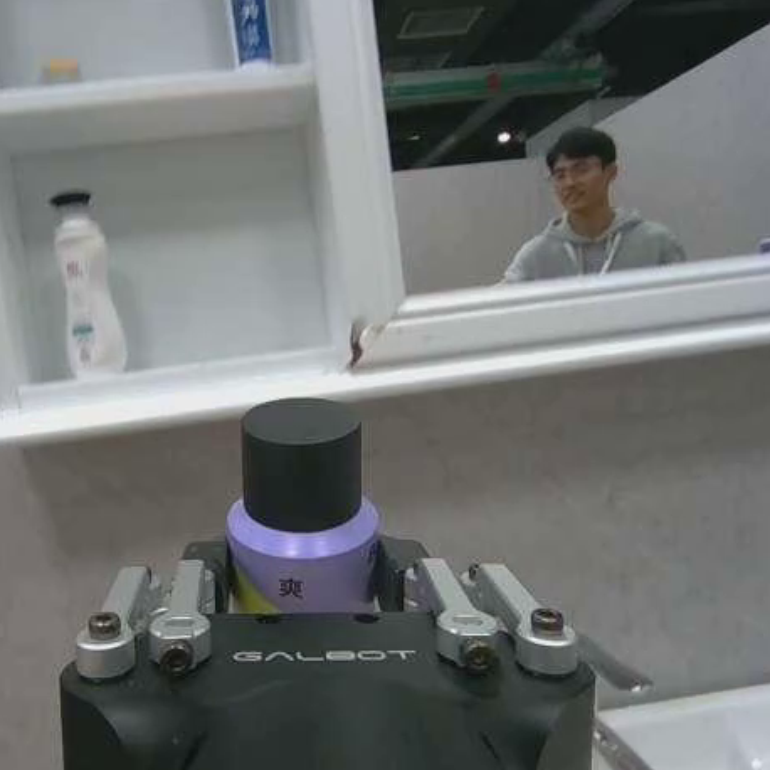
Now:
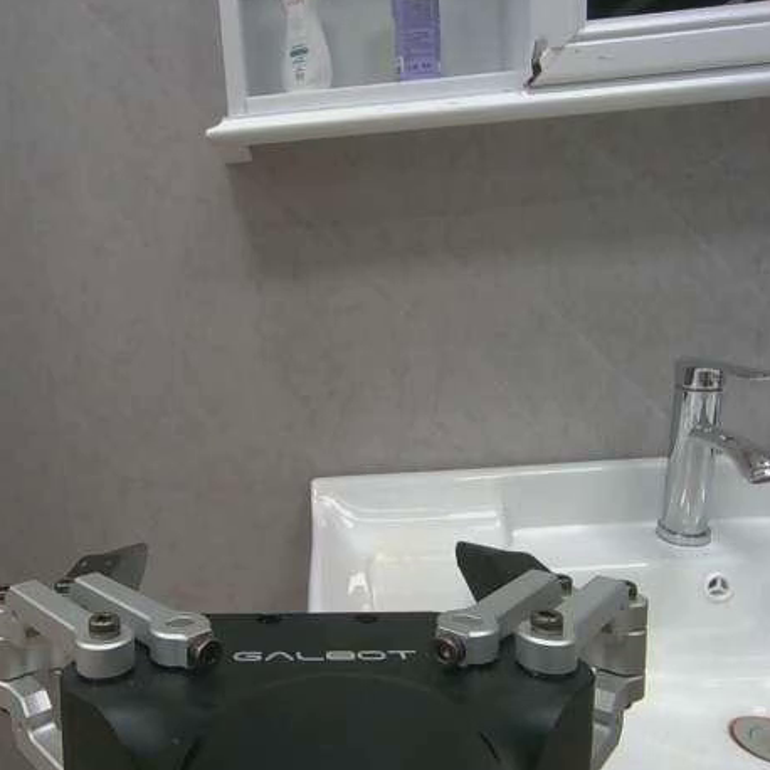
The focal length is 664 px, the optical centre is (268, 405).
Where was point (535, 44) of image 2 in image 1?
[353, 325]
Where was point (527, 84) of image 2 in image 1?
[349, 366]
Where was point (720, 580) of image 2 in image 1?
out of view
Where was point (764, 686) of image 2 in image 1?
out of view
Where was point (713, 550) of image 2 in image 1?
out of view
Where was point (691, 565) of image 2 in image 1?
out of view
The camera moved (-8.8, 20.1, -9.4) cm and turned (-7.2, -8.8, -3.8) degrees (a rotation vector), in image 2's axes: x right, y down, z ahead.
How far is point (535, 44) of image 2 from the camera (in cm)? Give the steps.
Same point in image 1: (353, 325)
Lens distortion: small
Without the rotation = (353, 325) rotated by (7.2, 8.8, 3.8) degrees = (471, 244)
Disparity in y = 244 - 44 = 200 px
Pixels from centre = 244 - 405 = -161 px
Depth = (focal length * move down - pixels from centre * move ahead) / disparity = (664 * 20.1 - (-161) * (-9.4)) / 200 = (13346.4 - 1513.4) / 200 = 11833 / 200 = 59.2 cm
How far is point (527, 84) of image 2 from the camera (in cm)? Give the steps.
Same point in image 1: (349, 366)
Lens distortion: small
Without the rotation = (349, 366) rotated by (7.2, 8.8, 3.8) degrees = (463, 288)
Disparity in y = 288 - 84 = 204 px
Pixels from centre = 288 - 405 = -117 px
Depth = (focal length * move down - pixels from centre * move ahead) / disparity = (664 * 20.1 - (-117) * (-9.4)) / 204 = (13346.4 - 1099.8) / 204 = 12246.6 / 204 = 60.0 cm
